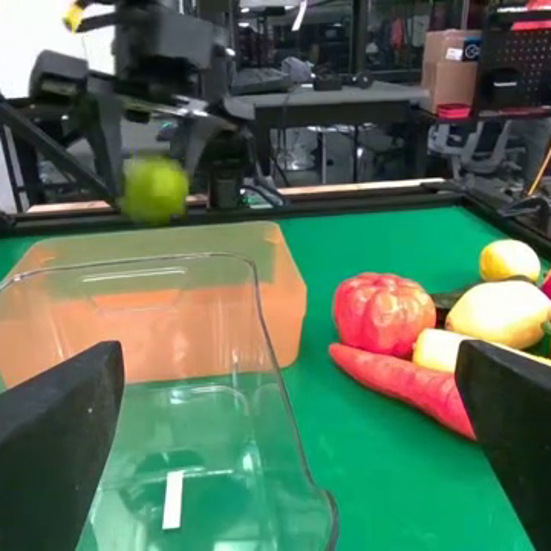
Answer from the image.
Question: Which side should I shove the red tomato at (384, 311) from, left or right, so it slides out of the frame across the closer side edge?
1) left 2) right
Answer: 1

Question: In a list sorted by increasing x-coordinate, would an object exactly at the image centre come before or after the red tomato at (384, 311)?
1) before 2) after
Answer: 1

